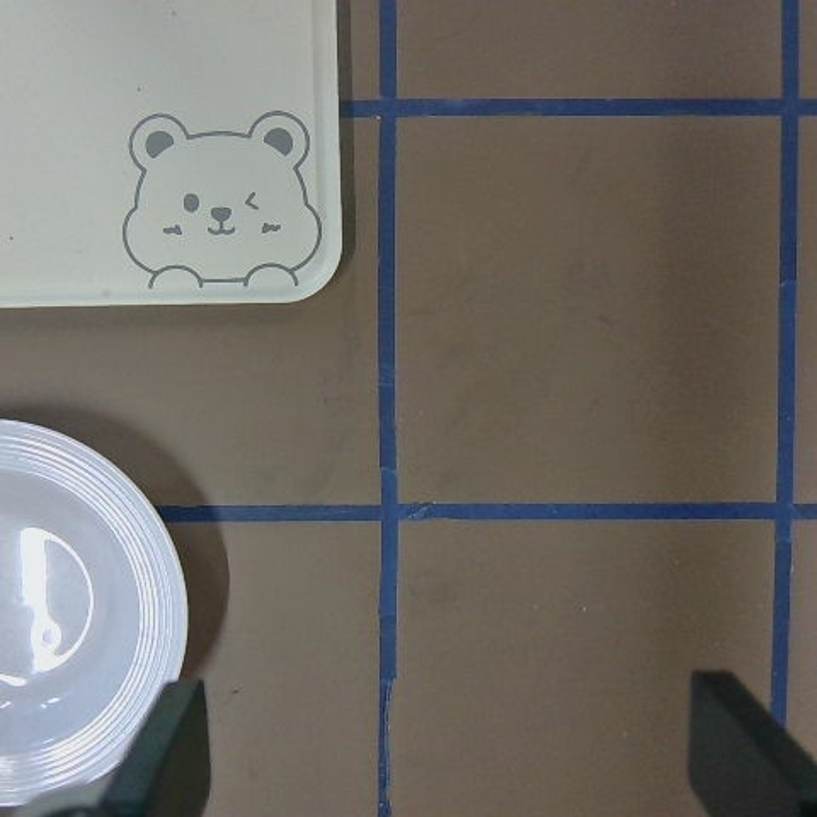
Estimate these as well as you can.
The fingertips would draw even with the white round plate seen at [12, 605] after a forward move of 30.7 cm.
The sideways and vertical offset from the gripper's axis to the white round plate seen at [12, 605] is 23.7 cm to the left and 8.9 cm down.
